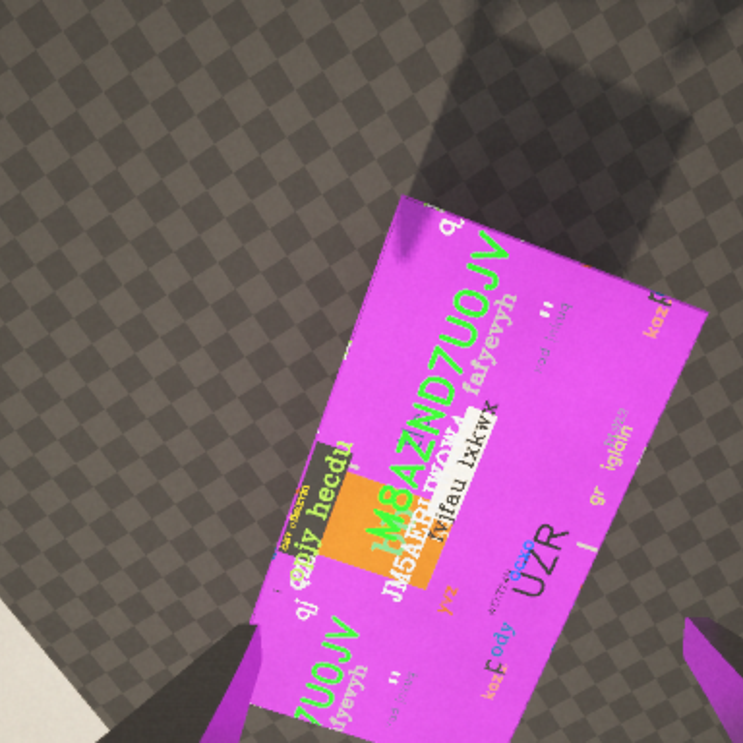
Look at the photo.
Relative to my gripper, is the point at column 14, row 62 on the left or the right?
left
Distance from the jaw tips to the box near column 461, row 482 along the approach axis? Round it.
0.08 metres
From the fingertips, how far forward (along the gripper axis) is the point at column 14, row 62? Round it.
0.18 metres
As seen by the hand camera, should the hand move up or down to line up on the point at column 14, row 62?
up
